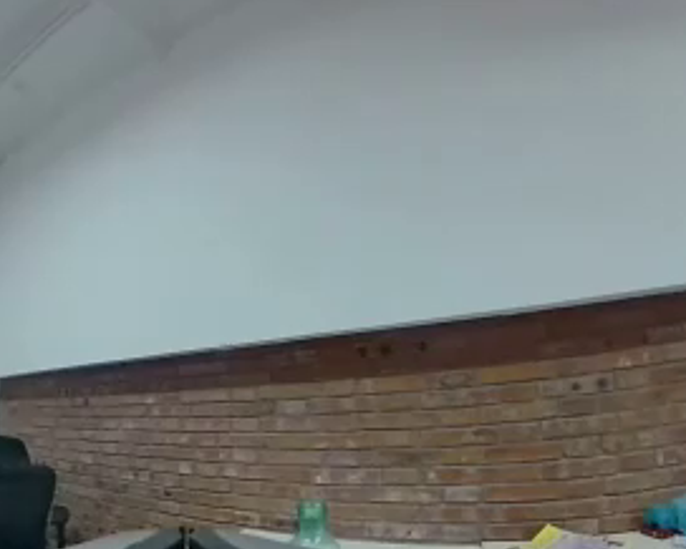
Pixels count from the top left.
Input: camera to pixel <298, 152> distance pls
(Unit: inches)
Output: approx. 56.4in
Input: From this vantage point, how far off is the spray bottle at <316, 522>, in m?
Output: approx. 0.725m
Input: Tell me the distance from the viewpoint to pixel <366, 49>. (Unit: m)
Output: approx. 1.506m
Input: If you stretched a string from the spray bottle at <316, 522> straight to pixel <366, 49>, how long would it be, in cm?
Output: approx. 161.2cm
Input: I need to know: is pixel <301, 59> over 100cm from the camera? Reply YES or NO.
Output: YES
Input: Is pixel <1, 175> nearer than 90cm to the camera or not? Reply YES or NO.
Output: NO
